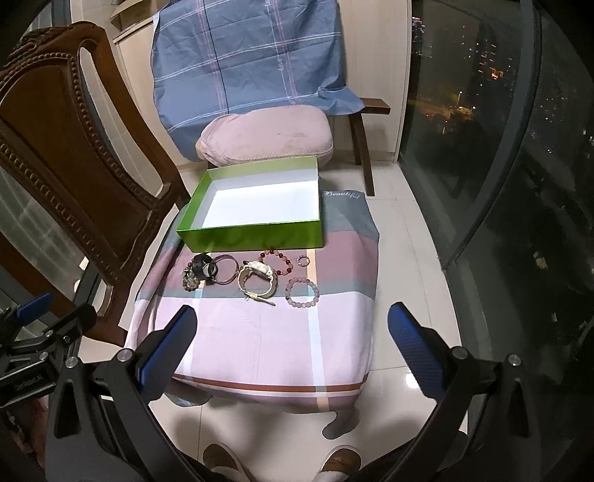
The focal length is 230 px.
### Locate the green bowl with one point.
Not in frame

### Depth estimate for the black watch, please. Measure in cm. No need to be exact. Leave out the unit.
41

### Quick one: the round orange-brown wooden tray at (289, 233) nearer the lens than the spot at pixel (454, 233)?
Not found

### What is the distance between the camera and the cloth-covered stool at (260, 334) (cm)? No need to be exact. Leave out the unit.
33

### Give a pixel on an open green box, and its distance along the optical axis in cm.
(253, 232), 39 cm

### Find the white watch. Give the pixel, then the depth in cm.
(258, 280), 40 cm

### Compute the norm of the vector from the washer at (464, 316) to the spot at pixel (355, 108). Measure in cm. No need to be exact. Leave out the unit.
Not in this picture

